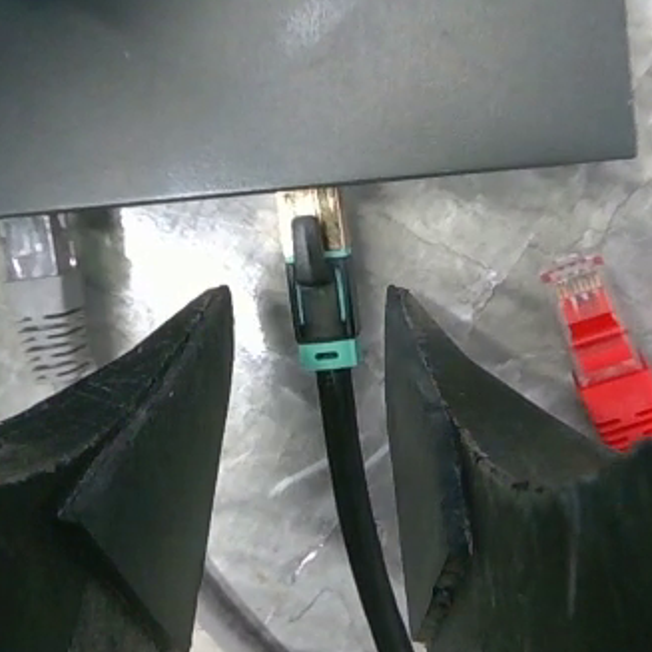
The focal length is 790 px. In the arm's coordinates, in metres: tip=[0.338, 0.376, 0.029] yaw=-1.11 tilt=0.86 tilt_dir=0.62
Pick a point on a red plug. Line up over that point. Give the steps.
Red plug: pixel (617, 385)
Where the gripper would land: (307, 308)
Gap right in the image ≈ 0.058 m
Gap up in the image ≈ -0.012 m
Image right, in the arm's axes = (cos(yaw), sin(yaw)) = (cos(-1.11), sin(-1.11)) = (0.445, -0.896)
Image up, in the arm's axes = (-sin(yaw), cos(yaw)) = (0.896, 0.445)
Move = gap right * image right + gap up * image up = 0.058 * (0.445, -0.896) + (-0.012) * (0.896, 0.445) = (0.015, -0.057) m
Goal = tip + move = (0.338, 0.376) + (0.015, -0.057) = (0.353, 0.319) m
Length of the move = sqrt(0.015^2 + (-0.057)^2) = 0.059 m
Lined up to begin with (within 0.02 m)? 0.059 >= 0.02, so no
